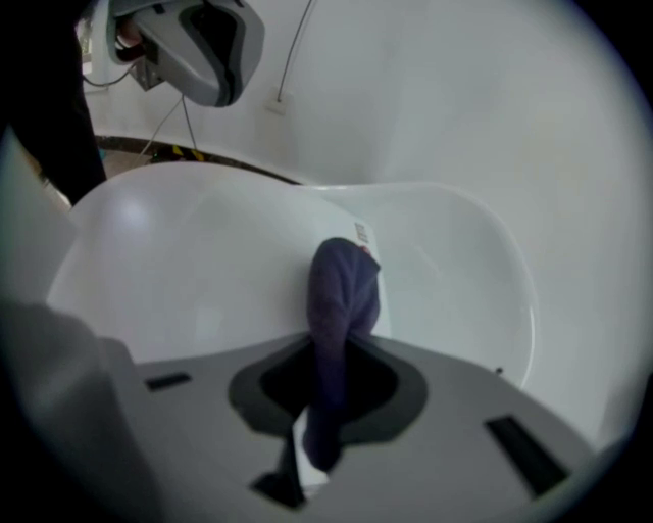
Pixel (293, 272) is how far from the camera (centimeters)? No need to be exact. 14 centimeters
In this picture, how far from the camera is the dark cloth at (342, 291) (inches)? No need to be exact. 4 inches
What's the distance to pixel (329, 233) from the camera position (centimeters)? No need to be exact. 18 centimeters
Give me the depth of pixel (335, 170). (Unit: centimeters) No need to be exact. 68 centimeters
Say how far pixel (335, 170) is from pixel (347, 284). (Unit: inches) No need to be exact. 28 inches
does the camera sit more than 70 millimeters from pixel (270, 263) Yes
